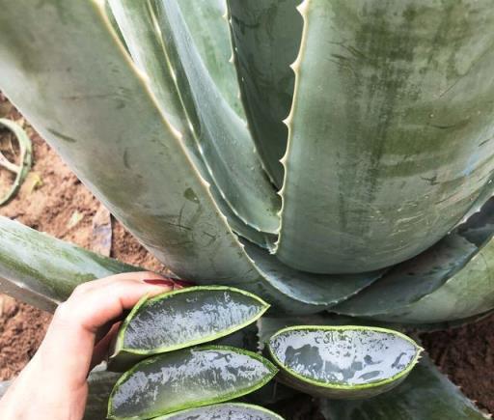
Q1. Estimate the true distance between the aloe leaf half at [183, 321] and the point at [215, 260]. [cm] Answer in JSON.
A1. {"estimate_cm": 6}

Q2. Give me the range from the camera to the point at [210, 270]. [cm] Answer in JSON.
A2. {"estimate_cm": 63}

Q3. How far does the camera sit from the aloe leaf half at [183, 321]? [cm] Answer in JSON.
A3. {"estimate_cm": 58}

